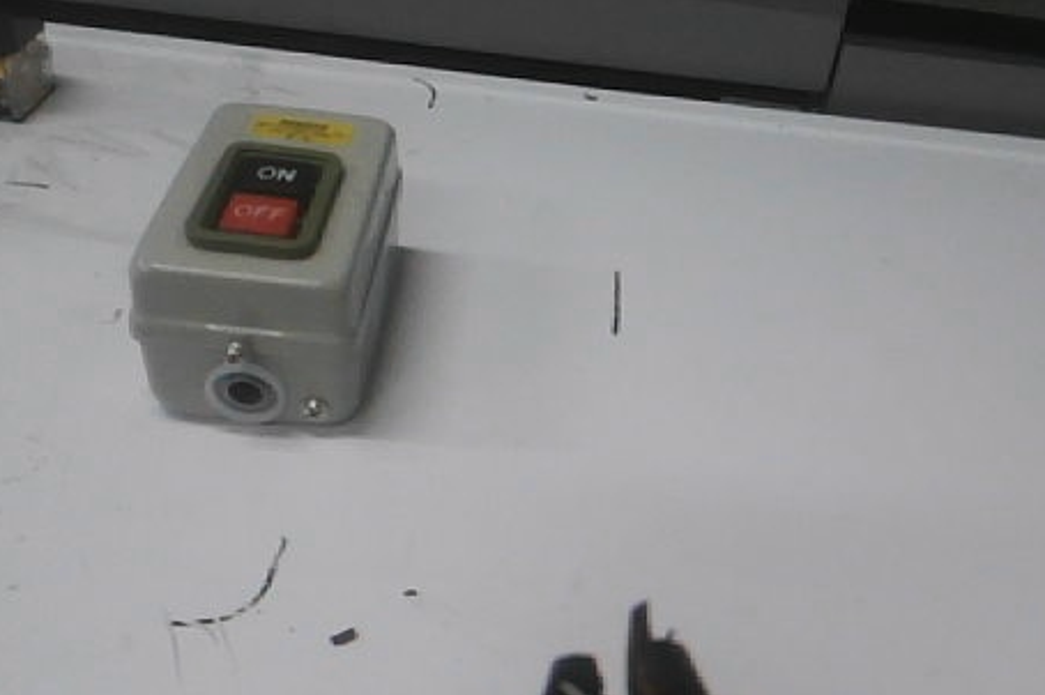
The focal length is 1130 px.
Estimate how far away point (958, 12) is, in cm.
49.7
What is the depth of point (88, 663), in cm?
25.8
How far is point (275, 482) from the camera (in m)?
0.306
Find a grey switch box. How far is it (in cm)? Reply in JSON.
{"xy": [265, 258], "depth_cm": 29.6}
